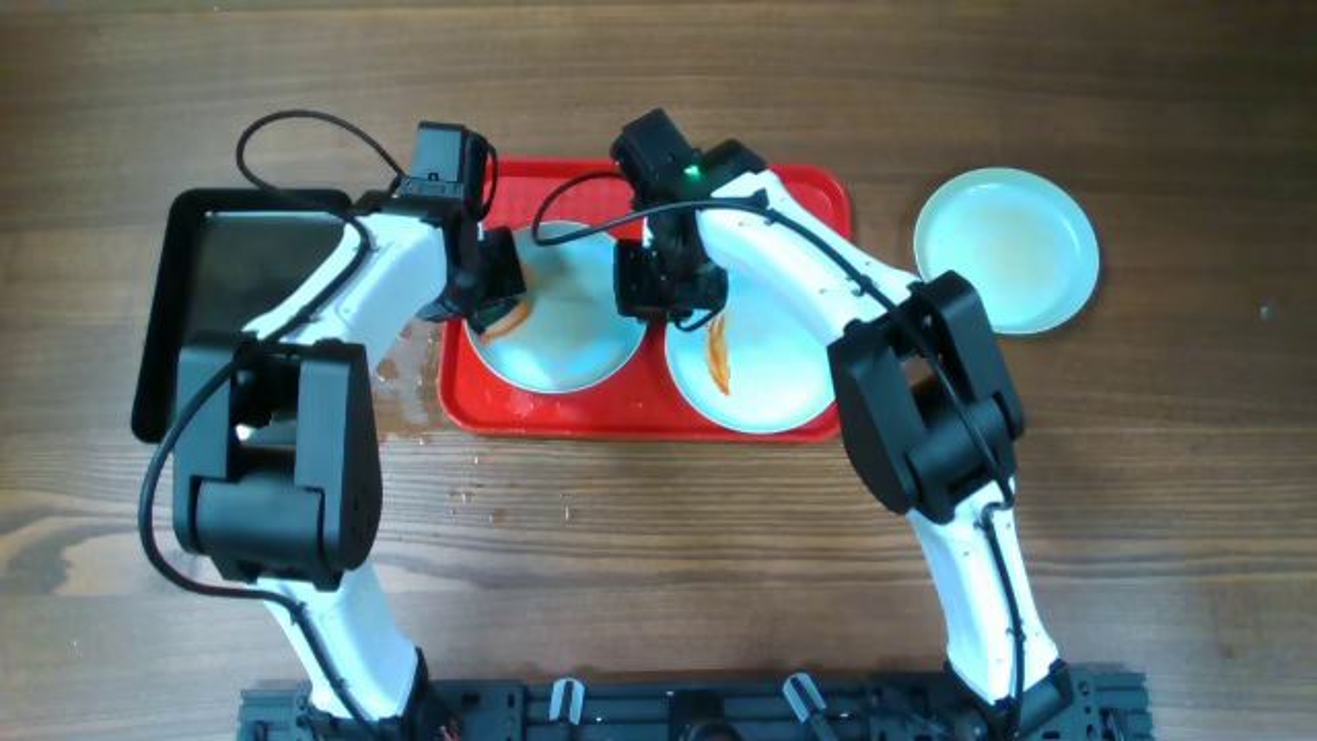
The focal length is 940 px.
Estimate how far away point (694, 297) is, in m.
0.846
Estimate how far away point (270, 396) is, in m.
0.519
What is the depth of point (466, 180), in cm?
75.4
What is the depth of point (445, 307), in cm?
85.0
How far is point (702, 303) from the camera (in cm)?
85.2
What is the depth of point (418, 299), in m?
0.638
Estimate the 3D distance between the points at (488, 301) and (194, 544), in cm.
39.6
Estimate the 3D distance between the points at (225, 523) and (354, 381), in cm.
10.1
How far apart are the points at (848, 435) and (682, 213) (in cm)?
21.4
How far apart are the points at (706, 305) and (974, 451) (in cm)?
34.4
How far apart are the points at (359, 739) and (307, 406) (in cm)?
32.8
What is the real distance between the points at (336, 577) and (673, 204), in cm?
34.8
